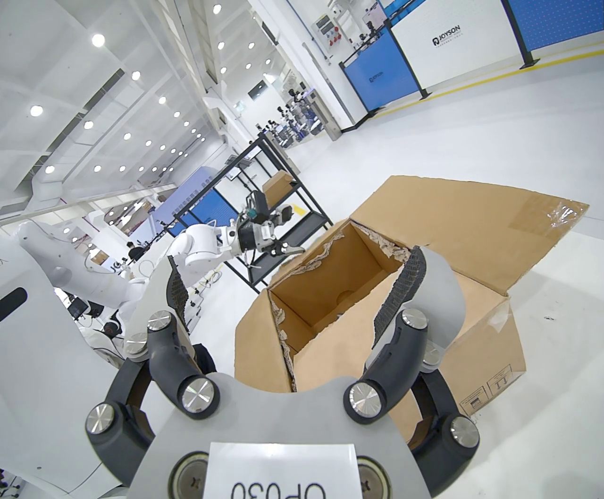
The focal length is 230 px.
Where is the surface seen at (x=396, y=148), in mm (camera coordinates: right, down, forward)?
(1163, -998, 2402)

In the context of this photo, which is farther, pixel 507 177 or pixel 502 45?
pixel 502 45

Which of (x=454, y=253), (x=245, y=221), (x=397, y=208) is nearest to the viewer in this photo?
(x=454, y=253)

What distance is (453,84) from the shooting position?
255.7 cm

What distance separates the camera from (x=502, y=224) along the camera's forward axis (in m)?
0.22

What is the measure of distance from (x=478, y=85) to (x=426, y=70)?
92.5 cm

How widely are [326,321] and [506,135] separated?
186.3 centimetres

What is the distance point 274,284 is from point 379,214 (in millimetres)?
256

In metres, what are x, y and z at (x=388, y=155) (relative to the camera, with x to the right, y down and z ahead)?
(1.081, -0.932, 2.430)

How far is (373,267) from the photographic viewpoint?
1.661 ft

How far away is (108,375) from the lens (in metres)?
0.43

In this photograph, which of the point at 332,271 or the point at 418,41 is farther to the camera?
the point at 418,41

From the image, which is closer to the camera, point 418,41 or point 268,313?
point 268,313

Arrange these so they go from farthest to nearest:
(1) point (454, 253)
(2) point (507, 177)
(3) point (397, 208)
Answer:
(2) point (507, 177) > (3) point (397, 208) > (1) point (454, 253)

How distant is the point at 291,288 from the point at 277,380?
210mm

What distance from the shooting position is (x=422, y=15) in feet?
7.53

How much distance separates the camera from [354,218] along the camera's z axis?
44.3 centimetres

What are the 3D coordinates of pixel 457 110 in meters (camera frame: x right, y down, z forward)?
(1.646, -1.267, 2.066)

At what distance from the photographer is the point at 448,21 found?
2134mm

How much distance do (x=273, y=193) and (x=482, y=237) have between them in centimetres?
134.6

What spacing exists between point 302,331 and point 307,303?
64 millimetres

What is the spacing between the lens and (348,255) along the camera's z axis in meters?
0.48

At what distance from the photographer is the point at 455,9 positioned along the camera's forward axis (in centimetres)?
198.6
